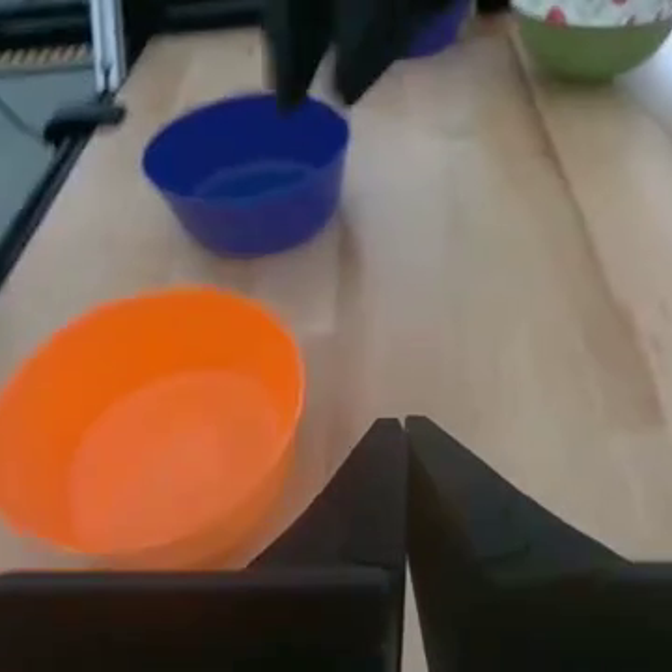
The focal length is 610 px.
For a two-finger grasp, how wide is the solid blue mini bowl seen at (241, 161)? Give it in cm. Answer in a sentence.
Answer: The real-world width of the solid blue mini bowl seen at (241, 161) is close to 11.4cm.
Not the pixel distance, the real one: how far is the orange bowl seen at (137, 447) from the solid blue mini bowl seen at (241, 161)? Give it in cm. Answer in a sentence.
Answer: The straight-line distance between the orange bowl seen at (137, 447) and the solid blue mini bowl seen at (241, 161) is 21.4cm.
Figure out whether the solid blue mini bowl seen at (241, 161) or the orange bowl seen at (137, 447) is nearer the camera. Answer in a sentence.
Answer: Of the orange bowl seen at (137, 447) and the solid blue mini bowl seen at (241, 161), the shallower in depth is the orange bowl.
